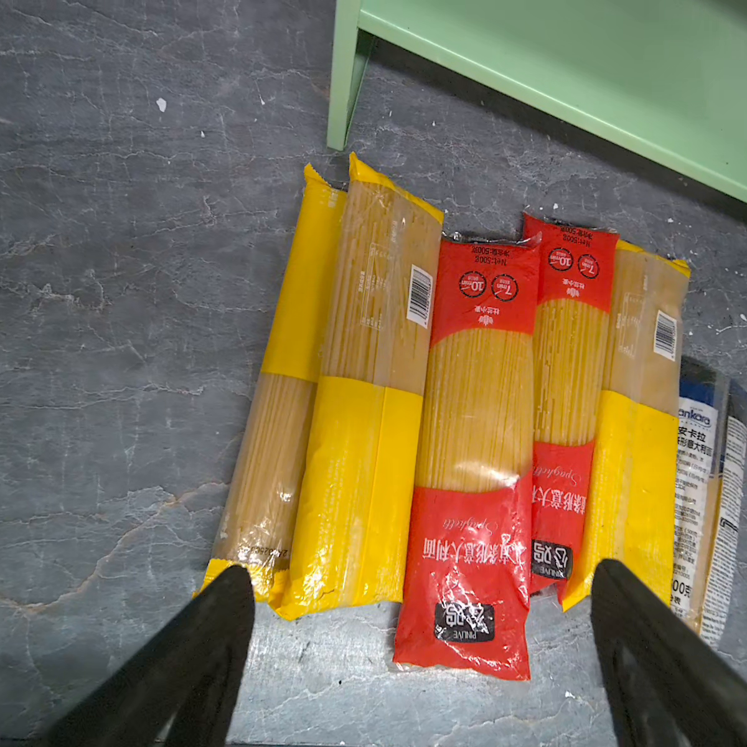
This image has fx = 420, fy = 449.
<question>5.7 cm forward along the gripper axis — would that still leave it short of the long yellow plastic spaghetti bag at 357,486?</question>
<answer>Yep.</answer>
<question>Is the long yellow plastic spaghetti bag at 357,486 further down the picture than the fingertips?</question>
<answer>Nope.</answer>
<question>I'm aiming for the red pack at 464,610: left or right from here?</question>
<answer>From what I can see, right.</answer>
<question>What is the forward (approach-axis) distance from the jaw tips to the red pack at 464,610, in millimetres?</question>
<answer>Still 105 mm.</answer>
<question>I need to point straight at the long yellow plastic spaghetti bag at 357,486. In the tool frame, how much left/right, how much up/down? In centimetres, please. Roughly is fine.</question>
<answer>Move 4 cm left and 9 cm down.</answer>
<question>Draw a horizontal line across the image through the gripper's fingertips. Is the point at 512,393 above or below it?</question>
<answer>The point at 512,393 appears above the gripper's fingertips in the image.</answer>
